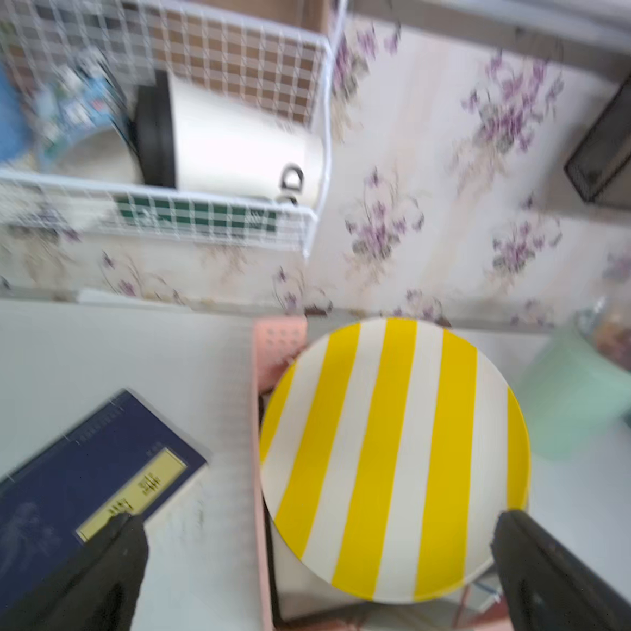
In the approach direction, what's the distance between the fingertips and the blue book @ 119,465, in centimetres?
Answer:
19
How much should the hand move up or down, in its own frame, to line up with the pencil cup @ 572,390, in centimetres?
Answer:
15 down
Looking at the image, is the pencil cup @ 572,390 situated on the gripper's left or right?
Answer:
right
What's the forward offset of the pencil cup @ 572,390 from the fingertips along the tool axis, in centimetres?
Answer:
26
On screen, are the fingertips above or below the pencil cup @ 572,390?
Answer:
below
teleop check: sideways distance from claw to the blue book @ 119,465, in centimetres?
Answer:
19 to the left
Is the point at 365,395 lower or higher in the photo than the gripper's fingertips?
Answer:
higher
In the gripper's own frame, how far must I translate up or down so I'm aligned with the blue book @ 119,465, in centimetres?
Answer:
18 down
